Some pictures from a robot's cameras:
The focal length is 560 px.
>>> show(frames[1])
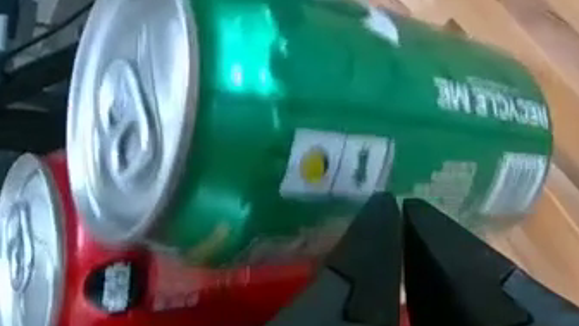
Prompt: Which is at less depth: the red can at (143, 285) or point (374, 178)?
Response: I'd say point (374, 178).

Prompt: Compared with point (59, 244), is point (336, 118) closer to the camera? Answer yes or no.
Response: Yes

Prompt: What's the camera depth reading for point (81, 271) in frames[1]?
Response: That's 136 millimeters.

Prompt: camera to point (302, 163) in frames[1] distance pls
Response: Depth: 102 millimeters.

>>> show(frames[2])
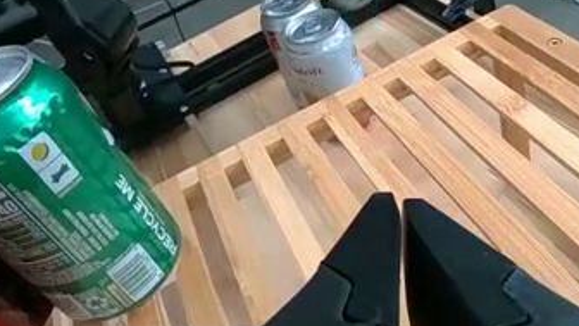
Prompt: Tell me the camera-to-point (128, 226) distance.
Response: Roughly 257 millimeters.

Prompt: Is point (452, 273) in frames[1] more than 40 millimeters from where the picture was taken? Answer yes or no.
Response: Yes

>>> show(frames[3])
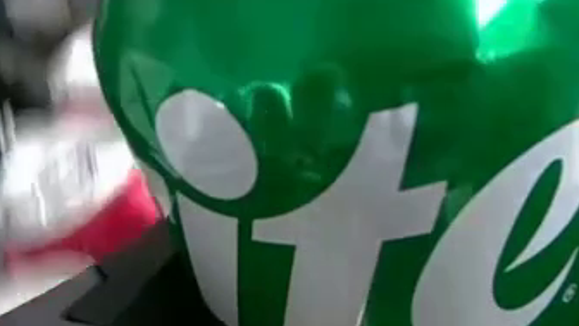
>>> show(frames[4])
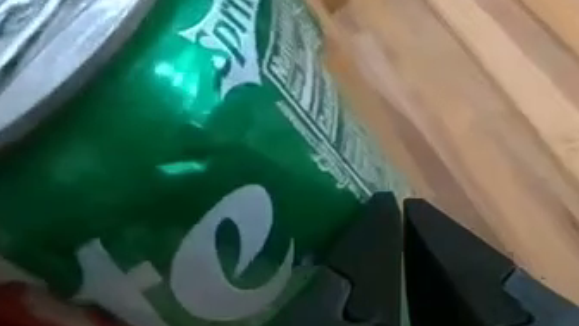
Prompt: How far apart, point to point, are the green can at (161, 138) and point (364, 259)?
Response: Around 36 millimeters.

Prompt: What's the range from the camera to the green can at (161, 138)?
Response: Somewhere near 87 millimeters.

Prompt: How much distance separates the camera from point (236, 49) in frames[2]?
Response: Around 737 millimeters.

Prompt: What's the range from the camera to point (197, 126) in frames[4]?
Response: Looks like 89 millimeters.

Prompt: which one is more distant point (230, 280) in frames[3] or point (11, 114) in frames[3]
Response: It's point (11, 114) in frames[3].

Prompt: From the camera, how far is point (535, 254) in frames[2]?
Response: Maybe 233 millimeters.

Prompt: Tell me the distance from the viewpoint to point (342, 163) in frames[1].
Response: The depth is 107 millimeters.

